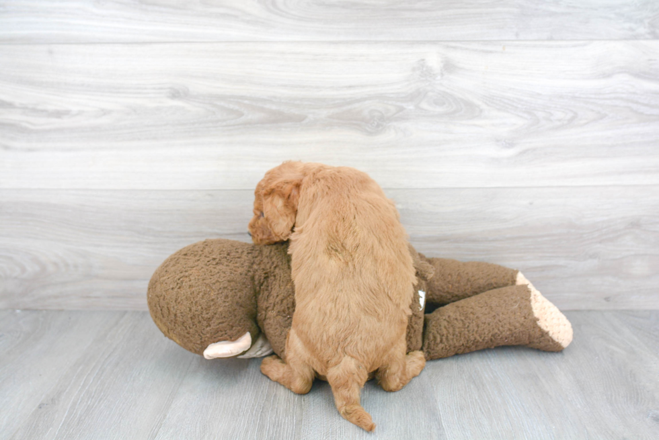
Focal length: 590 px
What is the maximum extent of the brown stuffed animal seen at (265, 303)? around 0.516 meters
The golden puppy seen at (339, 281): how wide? Probably around 0.132 meters.
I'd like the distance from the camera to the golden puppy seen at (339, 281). Around 0.637 meters.
